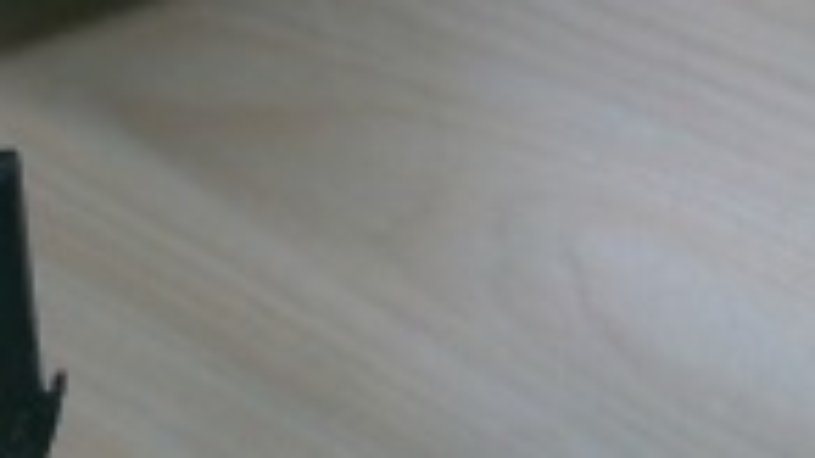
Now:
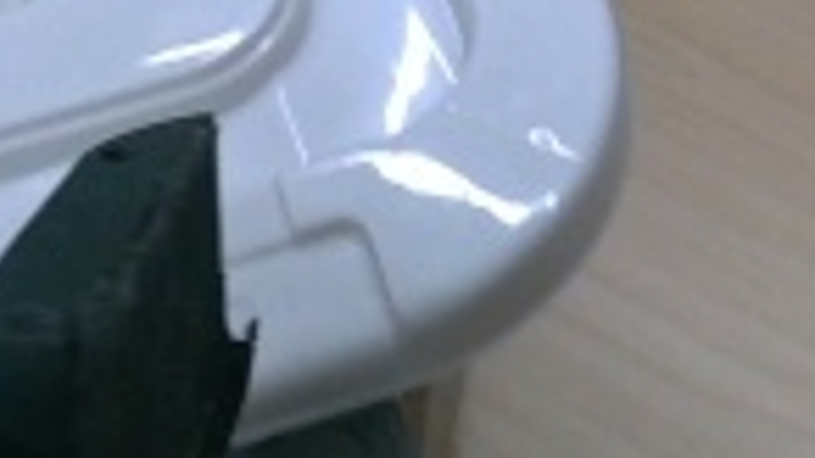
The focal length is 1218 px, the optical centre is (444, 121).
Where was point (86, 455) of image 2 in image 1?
on the gripper
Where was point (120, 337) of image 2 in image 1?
on the gripper
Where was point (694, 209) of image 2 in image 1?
out of view
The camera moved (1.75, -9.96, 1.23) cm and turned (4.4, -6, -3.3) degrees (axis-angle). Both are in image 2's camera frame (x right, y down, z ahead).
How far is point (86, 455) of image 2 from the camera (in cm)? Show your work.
In image 1: it moves with the camera, so can't triangulate
Depth ≈ 6.7 cm
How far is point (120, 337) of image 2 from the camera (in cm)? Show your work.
In image 1: it moves with the camera, so can't triangulate
Depth ≈ 7.1 cm
